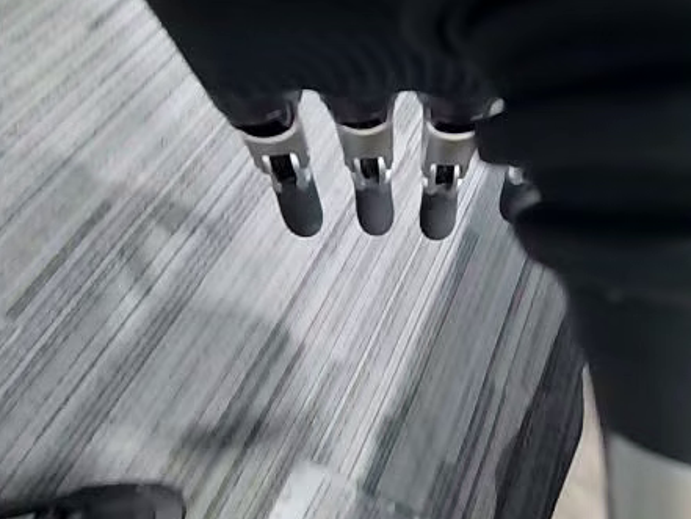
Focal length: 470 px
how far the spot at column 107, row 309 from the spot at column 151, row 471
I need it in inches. ~7.2 inches
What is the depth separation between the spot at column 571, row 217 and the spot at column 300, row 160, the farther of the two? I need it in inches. About 3.3 inches further away.
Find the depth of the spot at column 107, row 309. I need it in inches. I'd estimate 22.3 inches.
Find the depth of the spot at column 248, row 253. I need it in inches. Depth: 24.7 inches.
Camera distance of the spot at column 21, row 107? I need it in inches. Close to 23.9 inches.
